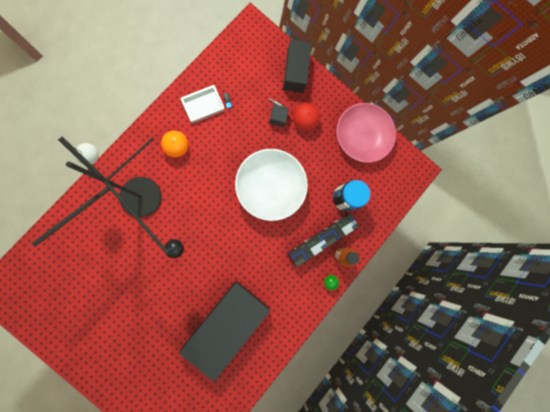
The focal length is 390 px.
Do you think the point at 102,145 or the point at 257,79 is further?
the point at 102,145

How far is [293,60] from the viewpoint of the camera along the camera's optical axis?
40.62 inches

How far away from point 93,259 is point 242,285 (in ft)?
1.257

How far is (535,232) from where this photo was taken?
5.842 ft

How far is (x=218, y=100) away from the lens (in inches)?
41.98

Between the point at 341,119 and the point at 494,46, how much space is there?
1.293 ft

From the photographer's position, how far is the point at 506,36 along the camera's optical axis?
2.890 ft

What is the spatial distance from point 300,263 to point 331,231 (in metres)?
0.116

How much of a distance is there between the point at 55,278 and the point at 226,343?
0.457m

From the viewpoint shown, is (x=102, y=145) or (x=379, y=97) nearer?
(x=379, y=97)

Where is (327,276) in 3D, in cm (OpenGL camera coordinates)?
(13.7, -18.6, -103.5)

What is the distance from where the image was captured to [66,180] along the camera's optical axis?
5.238 feet

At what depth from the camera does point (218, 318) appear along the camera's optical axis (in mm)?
963

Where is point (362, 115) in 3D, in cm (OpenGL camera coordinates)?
(24.5, 25.4, -109.5)

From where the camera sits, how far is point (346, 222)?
103.4cm

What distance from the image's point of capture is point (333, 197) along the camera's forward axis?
3.495 ft
